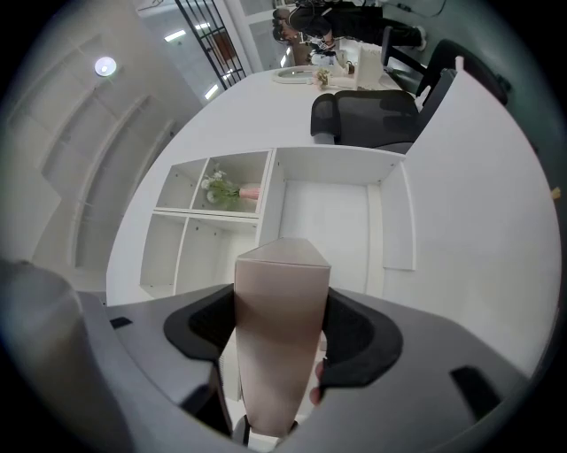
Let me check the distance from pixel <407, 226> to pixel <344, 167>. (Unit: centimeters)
35.2 cm.

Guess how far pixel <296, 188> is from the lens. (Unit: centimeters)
70.2 cm.

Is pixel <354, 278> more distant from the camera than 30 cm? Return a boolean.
True

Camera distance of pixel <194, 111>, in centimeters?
315.6 cm.

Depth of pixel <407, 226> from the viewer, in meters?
0.376 m.

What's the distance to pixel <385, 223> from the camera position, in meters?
0.527 m.

